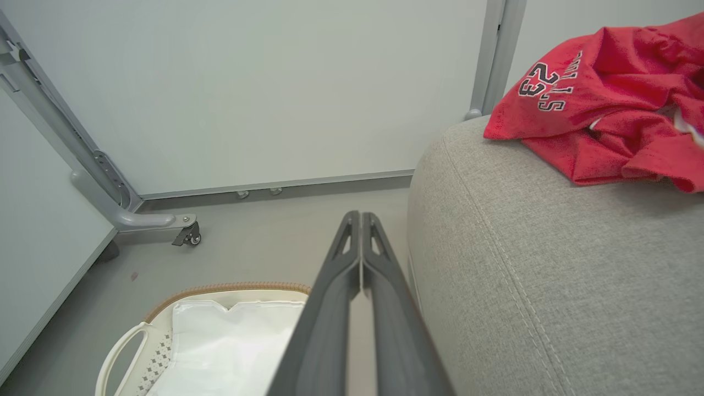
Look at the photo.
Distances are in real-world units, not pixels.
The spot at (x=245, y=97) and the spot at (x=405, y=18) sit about thirty-eight centimetres from each other.
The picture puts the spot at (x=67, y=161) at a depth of fifty-seven centimetres.
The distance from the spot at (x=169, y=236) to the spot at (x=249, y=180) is twenty-eight centimetres.
